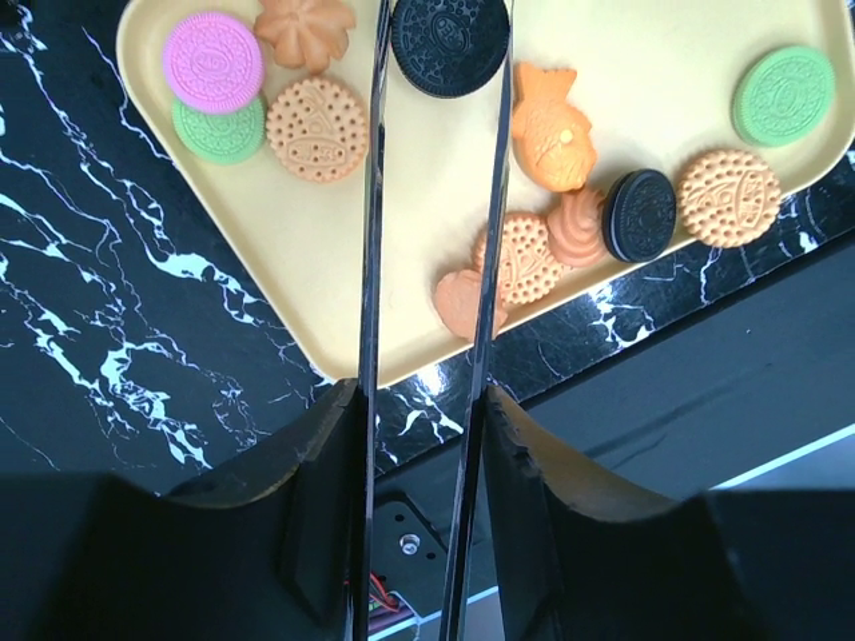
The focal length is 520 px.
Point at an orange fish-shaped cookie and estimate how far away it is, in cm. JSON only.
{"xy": [556, 154], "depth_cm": 24.7}
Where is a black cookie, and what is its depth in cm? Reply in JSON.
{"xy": [449, 43], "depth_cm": 19.3}
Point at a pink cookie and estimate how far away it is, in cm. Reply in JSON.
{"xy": [211, 54], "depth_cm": 23.1}
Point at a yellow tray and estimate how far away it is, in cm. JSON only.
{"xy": [660, 63], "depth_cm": 24.9}
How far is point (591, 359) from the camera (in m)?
0.31
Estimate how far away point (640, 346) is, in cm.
31.1
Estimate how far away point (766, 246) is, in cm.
28.9
